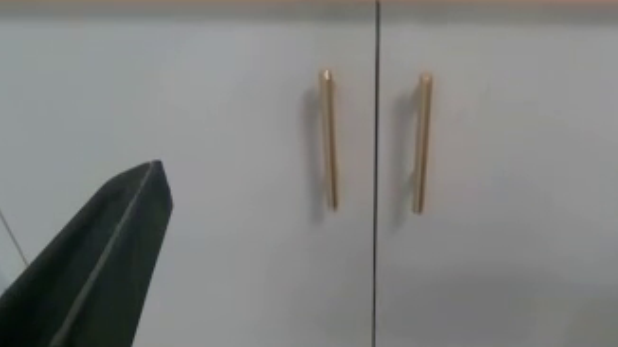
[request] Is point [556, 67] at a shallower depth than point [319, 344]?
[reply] yes
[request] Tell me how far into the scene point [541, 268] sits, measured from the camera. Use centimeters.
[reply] 61.4 cm
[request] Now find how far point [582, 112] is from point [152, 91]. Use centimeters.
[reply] 36.2 cm
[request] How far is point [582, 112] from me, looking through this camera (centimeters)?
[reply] 49.2 cm
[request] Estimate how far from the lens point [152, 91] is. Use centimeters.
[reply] 53.1 cm
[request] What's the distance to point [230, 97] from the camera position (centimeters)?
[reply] 52.5 cm
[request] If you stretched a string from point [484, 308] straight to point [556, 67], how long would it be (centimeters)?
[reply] 30.7 cm
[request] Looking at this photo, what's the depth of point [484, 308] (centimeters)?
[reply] 66.6 cm
